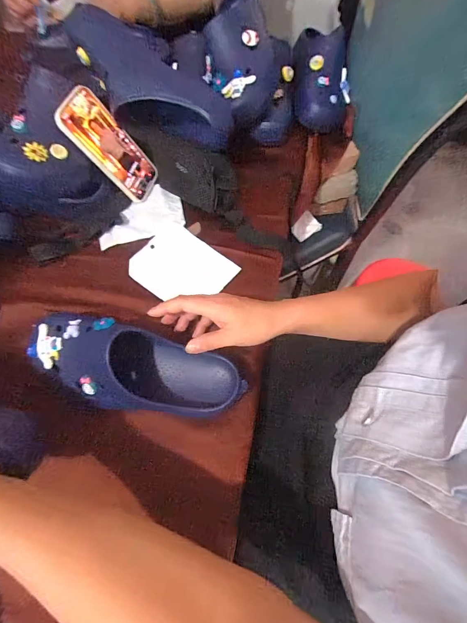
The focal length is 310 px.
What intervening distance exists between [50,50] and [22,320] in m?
0.611

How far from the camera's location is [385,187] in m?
0.587

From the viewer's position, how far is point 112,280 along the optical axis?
486mm

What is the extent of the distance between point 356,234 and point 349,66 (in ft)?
1.099

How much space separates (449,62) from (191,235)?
0.511 metres

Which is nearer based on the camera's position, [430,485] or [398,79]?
[430,485]

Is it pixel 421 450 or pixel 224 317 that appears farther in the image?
pixel 224 317

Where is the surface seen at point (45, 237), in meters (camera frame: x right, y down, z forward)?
(-0.297, -0.117, 0.485)

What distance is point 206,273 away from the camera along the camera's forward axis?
0.482 metres

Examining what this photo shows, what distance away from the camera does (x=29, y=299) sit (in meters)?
0.461

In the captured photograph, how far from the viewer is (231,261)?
48.3 centimetres

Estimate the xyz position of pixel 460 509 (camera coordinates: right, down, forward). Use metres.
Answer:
(0.127, 0.111, 0.172)

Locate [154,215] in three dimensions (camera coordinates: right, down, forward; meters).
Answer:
(-0.136, -0.166, 0.531)

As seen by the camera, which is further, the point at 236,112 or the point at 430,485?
the point at 236,112

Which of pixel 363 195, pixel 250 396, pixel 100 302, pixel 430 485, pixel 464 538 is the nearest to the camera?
pixel 464 538

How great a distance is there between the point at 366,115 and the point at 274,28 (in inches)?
46.29

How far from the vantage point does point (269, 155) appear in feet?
1.872

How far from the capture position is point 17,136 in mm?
426

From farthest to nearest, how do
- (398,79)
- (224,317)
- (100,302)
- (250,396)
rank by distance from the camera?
(398,79) → (100,302) → (250,396) → (224,317)

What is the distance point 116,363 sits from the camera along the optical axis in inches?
15.52

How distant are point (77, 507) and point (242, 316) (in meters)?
0.234

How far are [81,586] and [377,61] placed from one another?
854mm

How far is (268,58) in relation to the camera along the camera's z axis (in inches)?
20.68
